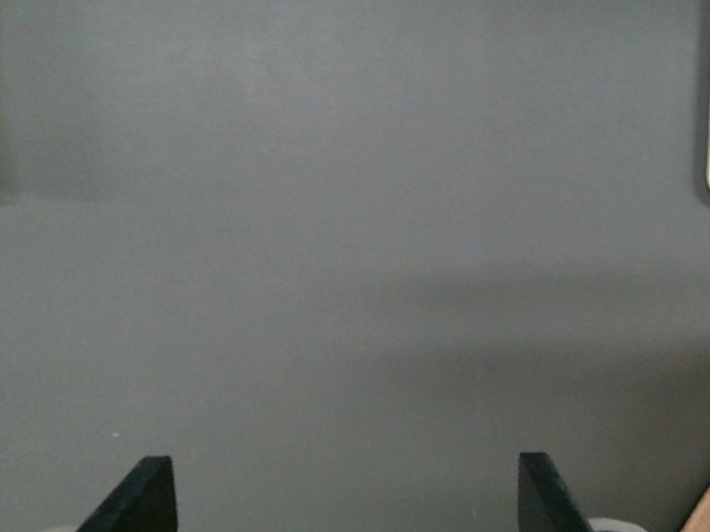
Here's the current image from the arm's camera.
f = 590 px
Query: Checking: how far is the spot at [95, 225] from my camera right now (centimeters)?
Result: 57.6 cm
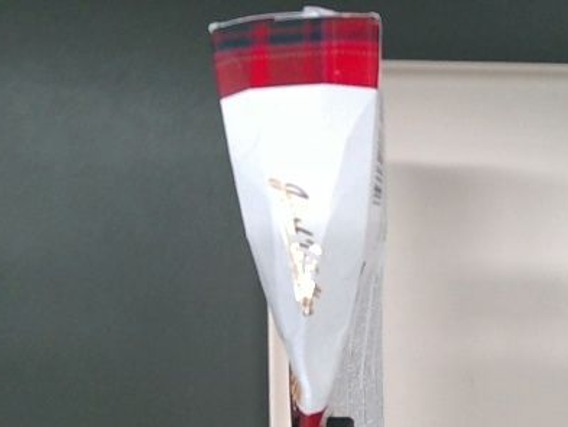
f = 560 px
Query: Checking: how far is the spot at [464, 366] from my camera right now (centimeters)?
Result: 34.6 cm
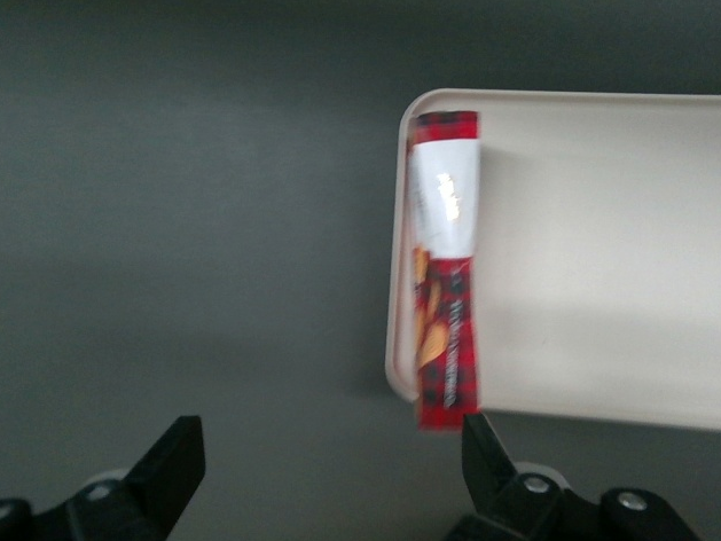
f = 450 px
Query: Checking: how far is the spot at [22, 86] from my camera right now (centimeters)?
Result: 40.8 cm
